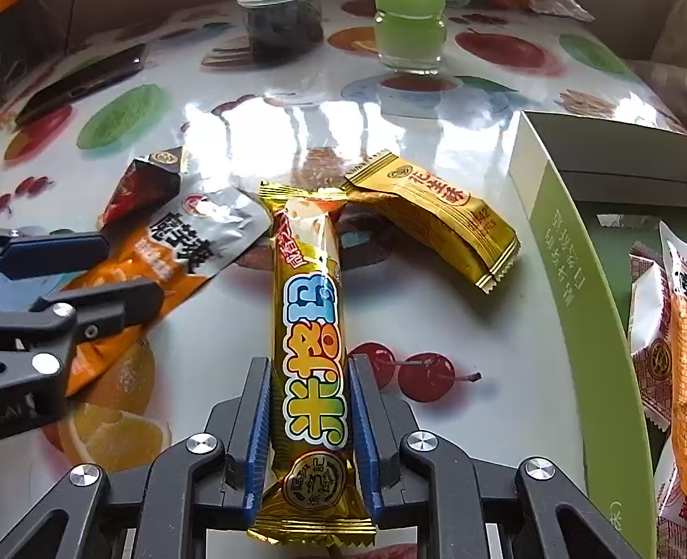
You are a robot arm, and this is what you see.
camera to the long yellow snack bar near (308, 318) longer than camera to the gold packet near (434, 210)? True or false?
false
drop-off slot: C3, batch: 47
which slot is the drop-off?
C3
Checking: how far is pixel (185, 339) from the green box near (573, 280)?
about 14.6 centimeters
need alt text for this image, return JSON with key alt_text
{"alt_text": "Robot gripper holding a wrapped snack above a fruit-patterned tabletop with other snack packets around it"}
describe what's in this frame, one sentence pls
A black gripper has its jaws around a wrapped snack on a shiny fruit-print table, with more wrapped snacks and an open box nearby.
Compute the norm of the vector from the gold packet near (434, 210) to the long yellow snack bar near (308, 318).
about 6.5 centimeters
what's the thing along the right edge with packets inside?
an open green box
